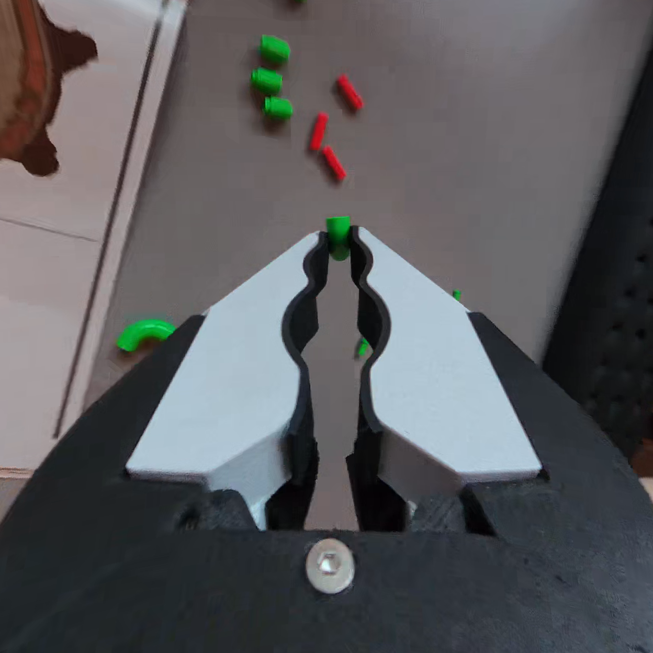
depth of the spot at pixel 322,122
170 mm
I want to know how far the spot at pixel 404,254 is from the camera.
208 mm
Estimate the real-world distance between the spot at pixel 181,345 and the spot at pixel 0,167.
114 mm
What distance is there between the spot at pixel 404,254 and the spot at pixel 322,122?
75 mm
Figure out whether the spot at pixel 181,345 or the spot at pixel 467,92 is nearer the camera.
the spot at pixel 181,345
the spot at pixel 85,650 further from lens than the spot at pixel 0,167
no
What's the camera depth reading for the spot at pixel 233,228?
177 mm
